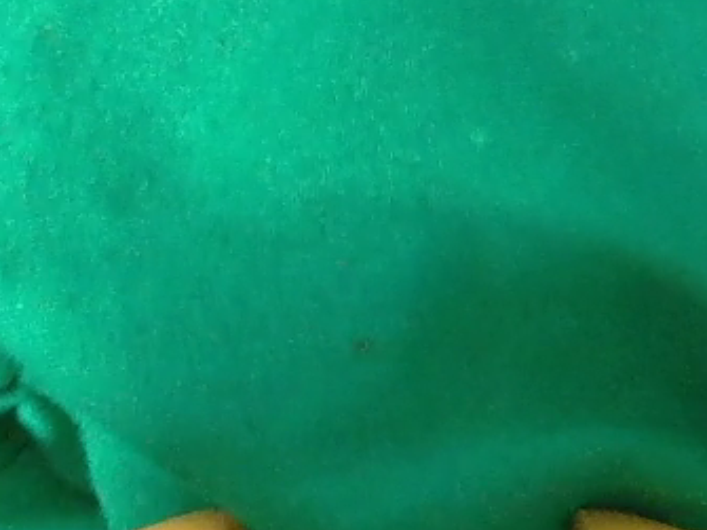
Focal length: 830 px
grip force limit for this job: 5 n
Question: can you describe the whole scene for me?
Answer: a soft piece of cloth fills nearly the whole view, with a broad shadow over the right side and some bunched folds at the lower left. there's a tiny dark speck near the middle. two yellowish-tan tips, probably the gripper's, poke in at the bottom edge.

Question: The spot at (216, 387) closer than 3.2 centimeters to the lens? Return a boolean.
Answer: false

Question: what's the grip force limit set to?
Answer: 5 n

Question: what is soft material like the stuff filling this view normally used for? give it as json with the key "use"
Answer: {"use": "making clothes, towels, blankets and other soft goods"}

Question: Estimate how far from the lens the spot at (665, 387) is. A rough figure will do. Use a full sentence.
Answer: The spot at (665, 387) appears at a camera distance of 8 centimeters.

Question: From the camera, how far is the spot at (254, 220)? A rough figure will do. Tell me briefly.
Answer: The depth of the spot at (254, 220) is 8 centimeters.

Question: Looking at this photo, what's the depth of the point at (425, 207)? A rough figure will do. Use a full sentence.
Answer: Relative to the camera, the point at (425, 207) sits at a depth of 8 centimeters.

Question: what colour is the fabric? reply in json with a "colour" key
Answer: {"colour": "green"}

